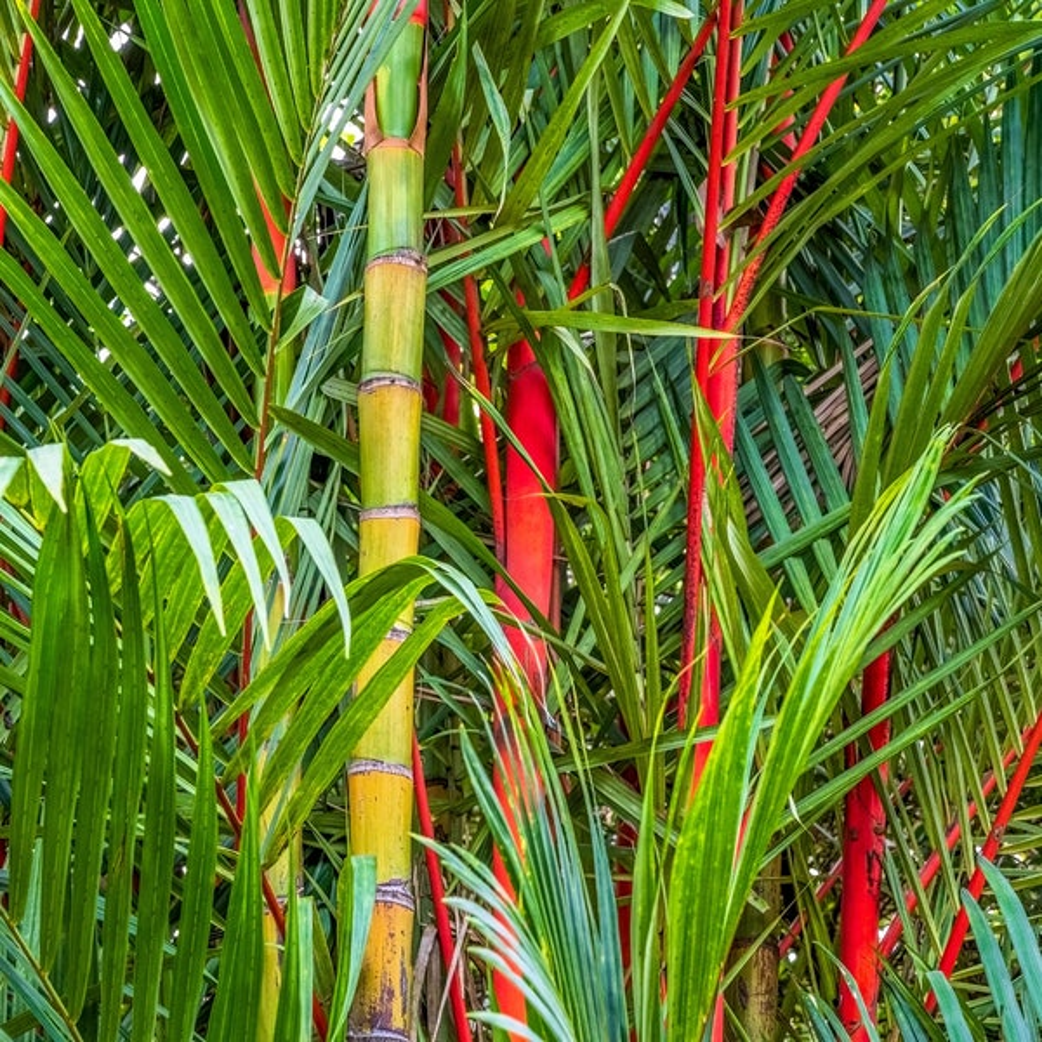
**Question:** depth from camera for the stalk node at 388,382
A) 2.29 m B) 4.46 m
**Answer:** A)

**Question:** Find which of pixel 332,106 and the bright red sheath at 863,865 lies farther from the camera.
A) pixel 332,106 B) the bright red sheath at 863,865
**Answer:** B)

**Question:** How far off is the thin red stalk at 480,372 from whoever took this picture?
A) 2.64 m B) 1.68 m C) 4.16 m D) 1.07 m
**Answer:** A)

